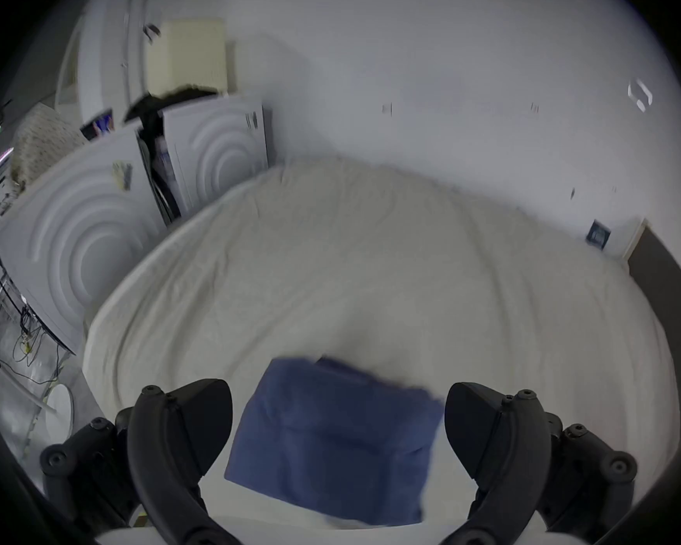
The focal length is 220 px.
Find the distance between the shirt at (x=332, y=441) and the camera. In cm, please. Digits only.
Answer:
18.1
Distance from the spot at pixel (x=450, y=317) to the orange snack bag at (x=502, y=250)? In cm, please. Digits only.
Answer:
not in the image
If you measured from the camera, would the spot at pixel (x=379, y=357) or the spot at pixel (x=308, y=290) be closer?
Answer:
spot at pixel (x=379, y=357)
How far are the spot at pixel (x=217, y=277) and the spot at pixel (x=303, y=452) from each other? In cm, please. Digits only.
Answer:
34.1
